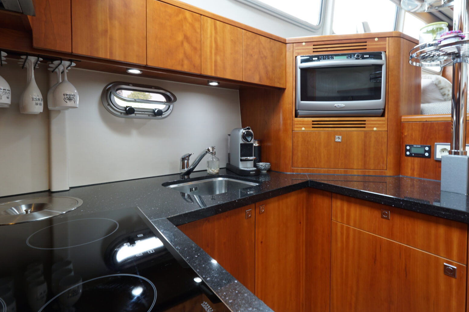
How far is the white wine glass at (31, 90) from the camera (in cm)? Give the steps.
Edge pixels: (31, 56), (31, 113)
True span ≈ 20.2 cm
Span in the image = 113 − 56 = 57 px
Focal length ≈ 250 px
Depth = focal length × true span / span in the image = 250 × 20.2 / 57 = 88.6 cm
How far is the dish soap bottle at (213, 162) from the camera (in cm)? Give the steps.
Edge pixels: (213, 146), (213, 174)
True span ≈ 16.1 cm
Span in the image = 174 − 146 = 28 px
Depth = focal length × true span / span in the image = 250 × 16.1 / 28 = 143.8 cm
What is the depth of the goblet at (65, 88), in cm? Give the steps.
Edge pixels: (65, 61), (65, 109)
True span ≈ 18.0 cm
Span in the image = 109 − 61 = 48 px
Depth = focal length × true span / span in the image = 250 × 18.0 / 48 = 93.8 cm
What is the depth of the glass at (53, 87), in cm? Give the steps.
Edge pixels: (58, 61), (60, 109)
True span ≈ 18.5 cm
Span in the image = √((60 − 58)² + (109 − 61)²) = 48 px
Depth = focal length × true span / span in the image = 250 × 18.5 / 48 = 96.4 cm
